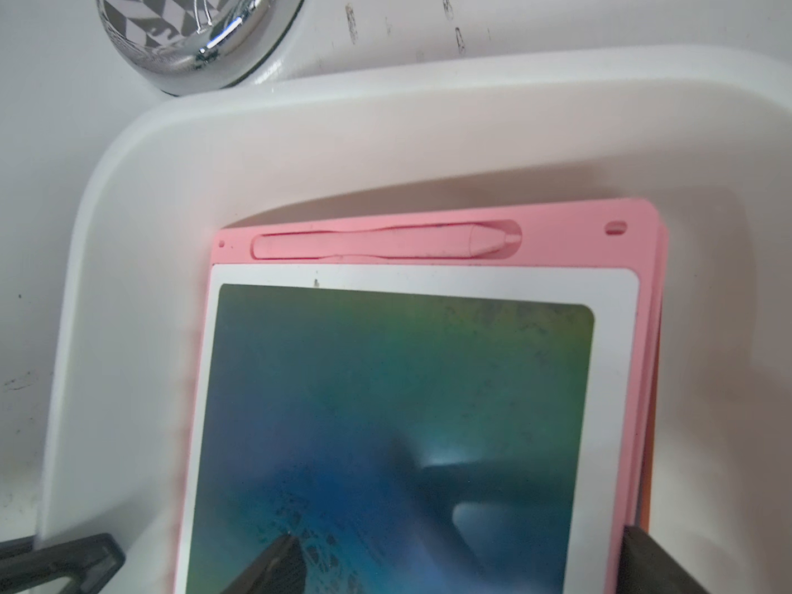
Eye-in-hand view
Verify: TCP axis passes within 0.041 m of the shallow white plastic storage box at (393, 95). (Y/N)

N

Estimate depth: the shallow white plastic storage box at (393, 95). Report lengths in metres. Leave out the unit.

0.107

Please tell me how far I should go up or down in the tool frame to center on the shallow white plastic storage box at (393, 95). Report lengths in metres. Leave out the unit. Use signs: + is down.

-0.096

